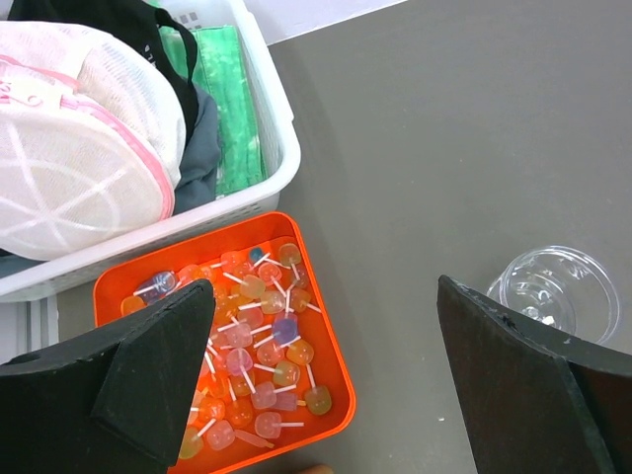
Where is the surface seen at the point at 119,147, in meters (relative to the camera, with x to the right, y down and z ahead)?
(-0.132, -0.059, 0.252)

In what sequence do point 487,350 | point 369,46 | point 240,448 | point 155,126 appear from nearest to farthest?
point 487,350 → point 155,126 → point 240,448 → point 369,46

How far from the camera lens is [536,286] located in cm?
34.7

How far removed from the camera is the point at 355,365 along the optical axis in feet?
1.110

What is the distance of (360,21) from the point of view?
1.651ft

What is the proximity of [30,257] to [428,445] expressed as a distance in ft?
1.179

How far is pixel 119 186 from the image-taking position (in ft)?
0.891

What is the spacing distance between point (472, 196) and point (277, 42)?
1.048ft

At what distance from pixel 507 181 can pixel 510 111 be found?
0.092m

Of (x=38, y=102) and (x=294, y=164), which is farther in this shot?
(x=294, y=164)

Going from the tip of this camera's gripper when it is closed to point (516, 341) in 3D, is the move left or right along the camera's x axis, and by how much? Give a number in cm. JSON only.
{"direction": "right", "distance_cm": 4.3}

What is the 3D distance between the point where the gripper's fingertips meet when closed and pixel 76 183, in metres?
0.207

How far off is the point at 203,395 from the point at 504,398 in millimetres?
297

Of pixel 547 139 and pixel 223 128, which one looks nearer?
pixel 223 128

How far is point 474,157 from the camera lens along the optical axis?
0.407 meters

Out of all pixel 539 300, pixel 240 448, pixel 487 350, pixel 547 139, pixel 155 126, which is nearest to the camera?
pixel 487 350

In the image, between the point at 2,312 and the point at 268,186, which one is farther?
the point at 2,312

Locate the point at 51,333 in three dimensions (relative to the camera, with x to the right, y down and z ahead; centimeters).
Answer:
(-27.0, 9.6, 38.2)

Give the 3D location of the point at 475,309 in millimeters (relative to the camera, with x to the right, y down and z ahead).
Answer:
(44, 21, 111)

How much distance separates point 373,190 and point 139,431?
0.341m

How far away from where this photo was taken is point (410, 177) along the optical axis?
40.6 centimetres

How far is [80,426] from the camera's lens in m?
0.070

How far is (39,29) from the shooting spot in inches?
10.90

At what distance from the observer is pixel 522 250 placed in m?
0.362

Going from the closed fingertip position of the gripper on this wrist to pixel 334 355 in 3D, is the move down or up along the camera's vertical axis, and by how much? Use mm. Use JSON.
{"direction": "down", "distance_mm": 74}

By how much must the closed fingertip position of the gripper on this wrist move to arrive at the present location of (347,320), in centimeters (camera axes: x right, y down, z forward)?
(2.3, 5.7, 20.5)
